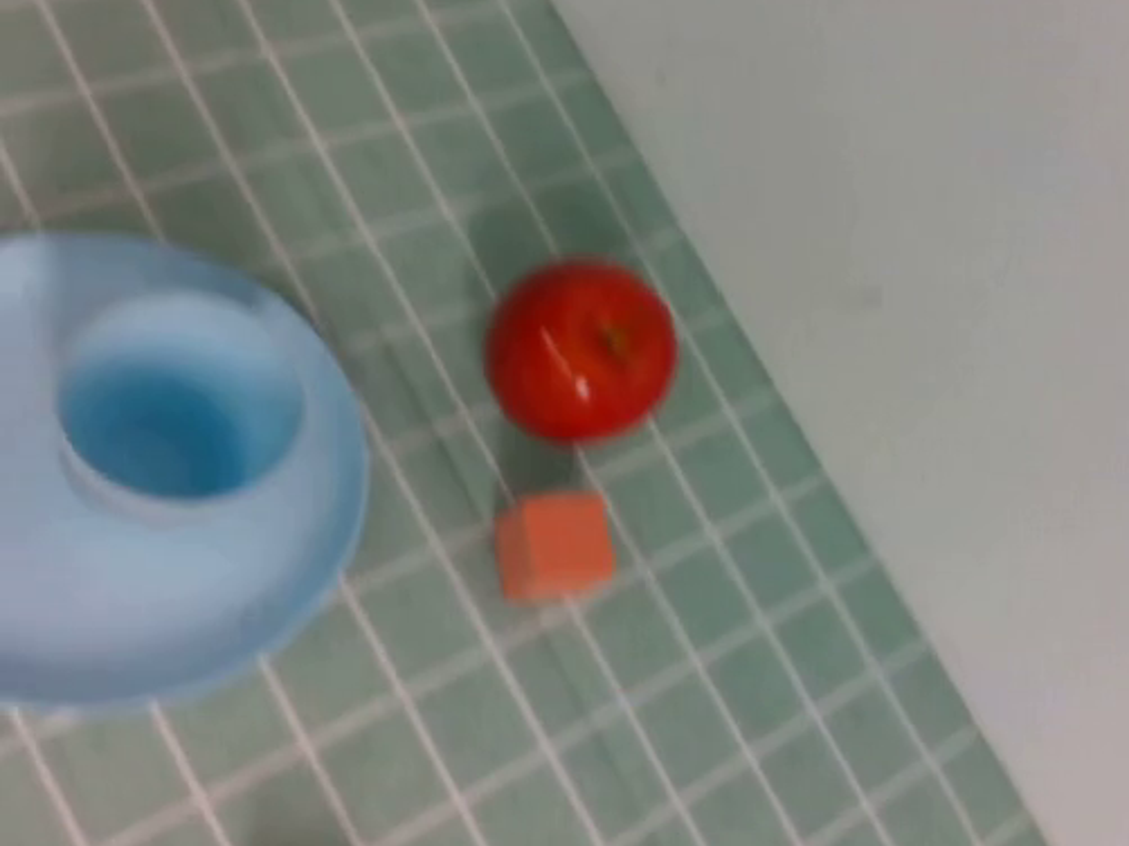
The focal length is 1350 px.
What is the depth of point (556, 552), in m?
0.559
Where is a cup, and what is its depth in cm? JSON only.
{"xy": [178, 417], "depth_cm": 52.2}
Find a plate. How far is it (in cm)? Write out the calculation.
Location: (136, 626)
Edges: (184, 253), (184, 691)
Size in pixels = 691 - 253 = 438 px
Physical size ≈ 17.3 cm
Distance = focal length * physical size / size in pixels = 1350 * 17.3 / 438 = 53.3 cm
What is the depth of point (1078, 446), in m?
0.545
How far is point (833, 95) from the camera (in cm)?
57.7
